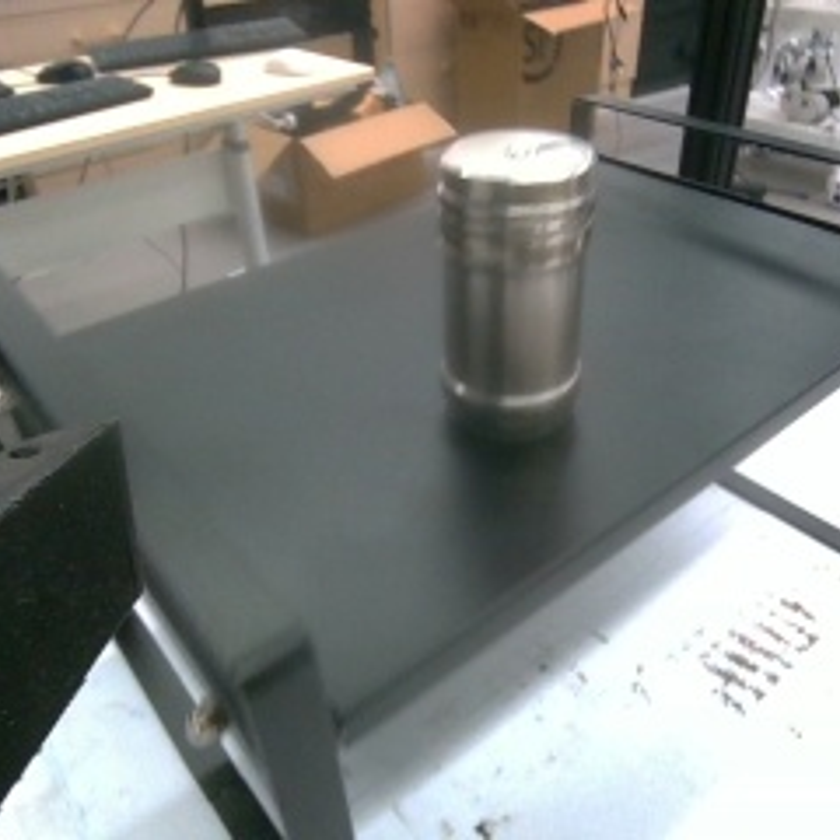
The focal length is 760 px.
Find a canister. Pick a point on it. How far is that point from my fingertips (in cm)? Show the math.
Where the fingertips would meet: pixel (492, 471), depth ≈ 11.4 cm
Canister: pixel (516, 285), depth ≈ 19.3 cm
Ahead = object depth - fingertip depth = 19.3 - 11.4 = 7.9 cm
Right of the fingertips ≈ 1.3 cm
Down from the fingertips ≈ -4.2 cm
Straight-line distance = √(ahead² + right² + down²) = √(7.9² + 1.3² + (-4.2)²) = 9.0 cm
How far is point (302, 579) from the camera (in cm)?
18.5
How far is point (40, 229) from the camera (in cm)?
153.5
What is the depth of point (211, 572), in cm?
14.2
